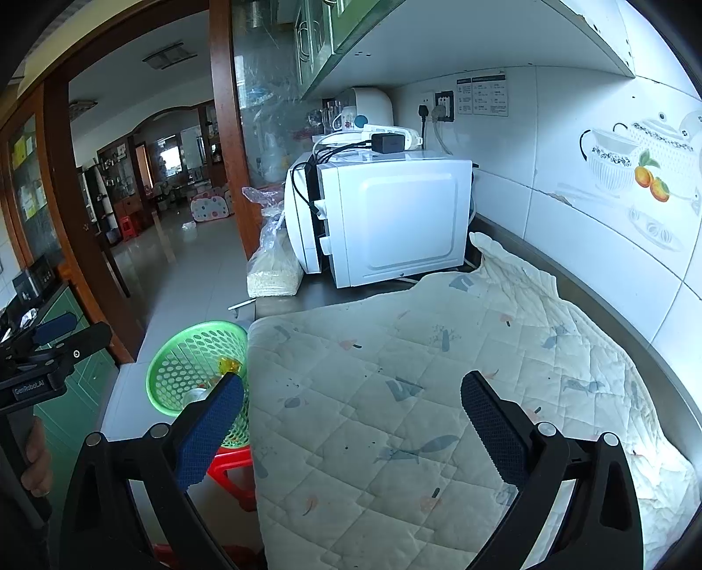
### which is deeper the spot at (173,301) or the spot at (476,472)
spot at (173,301)

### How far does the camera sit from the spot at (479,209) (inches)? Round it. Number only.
22

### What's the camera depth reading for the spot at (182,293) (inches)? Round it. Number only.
81

